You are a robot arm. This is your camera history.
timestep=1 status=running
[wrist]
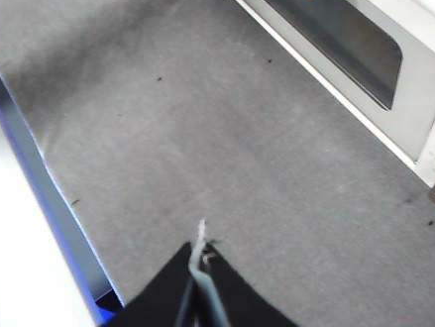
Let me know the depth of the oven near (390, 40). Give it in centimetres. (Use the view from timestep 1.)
26.3 cm
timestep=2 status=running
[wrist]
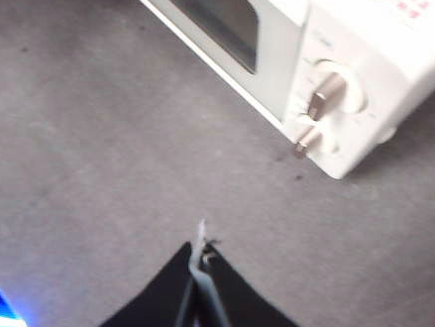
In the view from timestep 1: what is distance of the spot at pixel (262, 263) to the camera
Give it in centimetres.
38.8 cm
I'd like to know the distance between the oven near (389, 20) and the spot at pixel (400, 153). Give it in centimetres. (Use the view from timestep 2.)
21.5 cm
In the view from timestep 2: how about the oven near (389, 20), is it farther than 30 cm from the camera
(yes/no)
no
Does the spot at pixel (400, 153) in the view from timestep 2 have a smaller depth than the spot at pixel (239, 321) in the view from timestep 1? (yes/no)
no
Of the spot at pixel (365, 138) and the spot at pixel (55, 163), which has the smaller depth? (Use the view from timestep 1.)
the spot at pixel (365, 138)
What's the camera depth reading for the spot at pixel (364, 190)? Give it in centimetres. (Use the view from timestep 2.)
38.5 cm
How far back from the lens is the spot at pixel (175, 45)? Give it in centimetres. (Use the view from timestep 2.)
43.5 cm
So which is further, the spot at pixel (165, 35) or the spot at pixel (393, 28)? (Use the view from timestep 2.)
the spot at pixel (165, 35)
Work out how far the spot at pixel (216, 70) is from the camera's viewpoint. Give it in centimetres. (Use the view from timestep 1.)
47.0 cm
